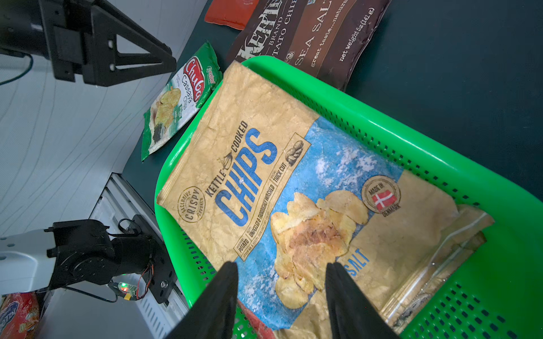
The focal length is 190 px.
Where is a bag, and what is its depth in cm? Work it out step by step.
Pixel: (283, 198)
Opposite edges: (181, 158), (423, 305)
Apparent size = sqrt((423 - 181)^2 + (305 - 158)^2) = 283 px
Real size ≈ 31.0 cm
Distance from the camera = focal length * real size / apparent size = 190 * 31.0 / 283 = 20.8 cm
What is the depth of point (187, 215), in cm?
26.1
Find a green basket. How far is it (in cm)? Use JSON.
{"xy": [485, 304], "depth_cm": 14.7}
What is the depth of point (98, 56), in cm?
19.0
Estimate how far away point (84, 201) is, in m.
0.551
